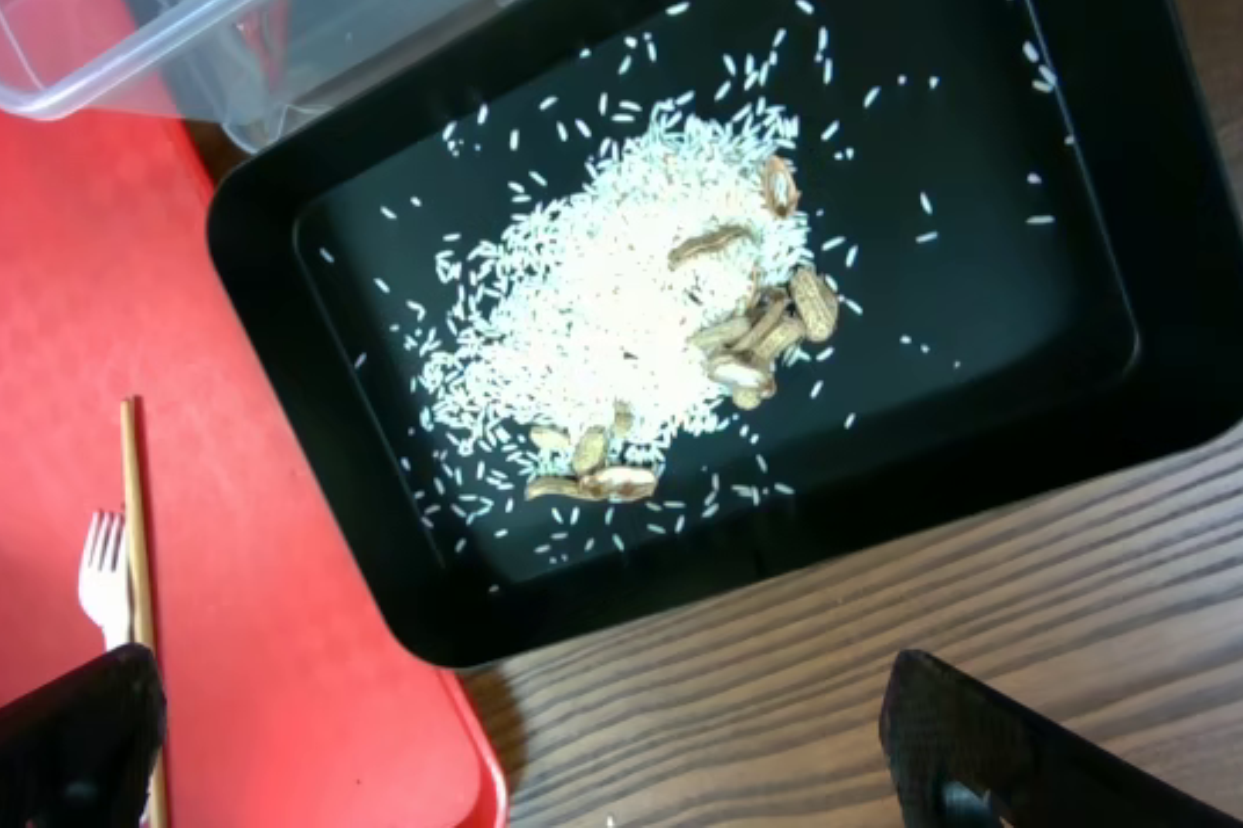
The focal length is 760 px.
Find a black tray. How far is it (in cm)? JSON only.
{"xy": [1081, 362], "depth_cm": 23.6}
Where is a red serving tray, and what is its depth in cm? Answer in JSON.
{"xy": [5, 295], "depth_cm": 31.8}
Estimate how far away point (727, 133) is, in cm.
24.2
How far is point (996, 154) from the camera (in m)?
0.228
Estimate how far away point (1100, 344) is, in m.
0.234
